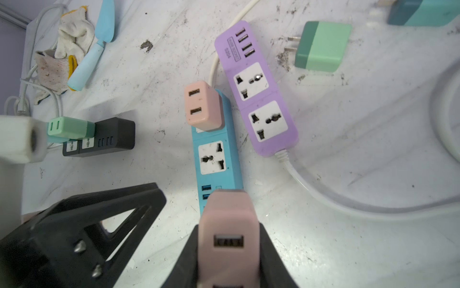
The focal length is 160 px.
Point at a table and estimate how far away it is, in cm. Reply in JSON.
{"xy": [349, 149], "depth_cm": 17.2}
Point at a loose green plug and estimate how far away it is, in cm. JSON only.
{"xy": [321, 46], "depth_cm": 17.0}
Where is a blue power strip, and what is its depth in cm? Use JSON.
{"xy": [216, 154], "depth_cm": 19.4}
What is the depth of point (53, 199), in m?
0.362
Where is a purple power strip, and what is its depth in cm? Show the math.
Location: (256, 87)
Edges: (228, 29), (280, 150)
Size in the image = sqrt((280 - 228)**2 + (150 - 29)**2) = 132 px
Actual size ~ 15.7 cm
Distance from the camera = focal length * actual size / size in the image = 160 * 15.7 / 132 = 19.0 cm
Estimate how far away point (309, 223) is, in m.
0.177
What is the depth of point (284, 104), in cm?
17.3
